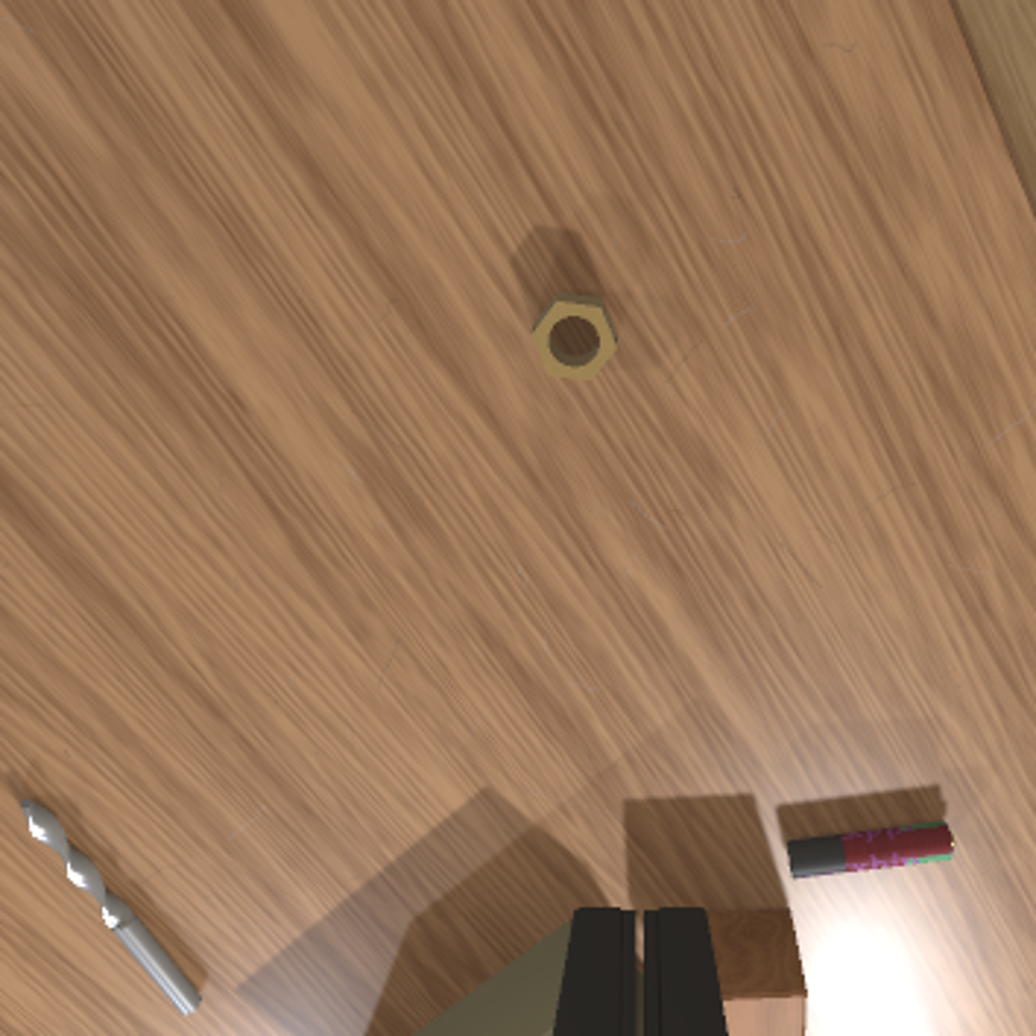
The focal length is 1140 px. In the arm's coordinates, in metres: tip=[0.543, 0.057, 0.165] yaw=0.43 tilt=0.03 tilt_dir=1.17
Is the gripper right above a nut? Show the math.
Nut: at (563, 361)
Going straight down, the gripper lands at: (625, 535)
Error right in the image ~ -0.014 m
Error up in the image ~ 0.045 m
Image right, in the arm's axes = (cos(yaw), sin(yaw)) = (cos(0.43), sin(0.43)) = (0.909, 0.417)
Image up, in the arm's axes = (-sin(yaw), cos(yaw)) = (-0.417, 0.909)
Move = error right * image right + error up * image up = -0.014 * (0.909, 0.417) + 0.045 * (-0.417, 0.909) = (-0.031, 0.035) m
Goal = tip + move = (0.543, 0.057) + (-0.031, 0.035) = (0.512, 0.092) m
Length of the move = sqrt((-0.031)**2 + 0.035**2) = 0.047 m
Lined up (within 0.02 m)? 0.047 >= 0.02, so no
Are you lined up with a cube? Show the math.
Cube: at (762, 990)
Going straight down, the gripper lands at: (625, 535)
Error right in the image ~ 0.035 m
Error up in the image ~ -0.118 m
Image right, in the arm's axes = (cos(yaw), sin(yaw)) = (cos(0.43), sin(0.43)) = (0.909, 0.417)
Image up, in the arm's axes = (-sin(yaw), cos(yaw)) = (-0.417, 0.909)
Move = error right * image right + error up * image up = 0.035 * (0.909, 0.417) + (-0.118) * (-0.417, 0.909) = (0.081, -0.093) m
Goal = tip + move = (0.543, 0.057) + (0.081, -0.093) = (0.624, -0.036) m
Length of the move = sqrt(0.081**2 + (-0.093)**2) = 0.123 m
Lined up (within 0.02 m)? 0.123 >= 0.02, so no
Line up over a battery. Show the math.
Battery: at (870, 850)
Going straight down, the gripper lands at: (625, 535)
Error right in the image ~ 0.065 m
Error up in the image ~ -0.090 m
Image right, in the arm's axes = (cos(yaw), sin(yaw)) = (cos(0.43), sin(0.43)) = (0.909, 0.417)
Image up, in the arm's axes = (-sin(yaw), cos(yaw)) = (-0.417, 0.909)
Move = error right * image right + error up * image up = 0.065 * (0.909, 0.417) + (-0.090) * (-0.417, 0.909) = (0.097, -0.055) m
Goal = tip + move = (0.543, 0.057) + (0.097, -0.055) = (0.640, 0.002) m
Length of the move = sqrt(0.097**2 + (-0.055)**2) = 0.112 m
Already lined up (within 0.02 m)? 0.112 >= 0.02, so no
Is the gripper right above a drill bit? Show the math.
Drill bit: at (115, 911)
Going straight down, the gripper lands at: (625, 535)
Error right in the image ~ -0.142 m
Error up in the image ~ -0.111 m
Image right, in the arm's axes = (cos(yaw), sin(yaw)) = (cos(0.43), sin(0.43)) = (0.909, 0.417)
Image up, in the arm's axes = (-sin(yaw), cos(yaw)) = (-0.417, 0.909)
Move = error right * image right + error up * image up = -0.142 * (0.909, 0.417) + (-0.111) * (-0.417, 0.909) = (-0.083, -0.160) m
Goal = tip + move = (0.543, 0.057) + (-0.083, -0.160) = (0.460, -0.103) m
Length of the move = sqrt((-0.083)**2 + (-0.160)**2) = 0.180 m
Lined up (within 0.02 m)? 0.180 >= 0.02, so no
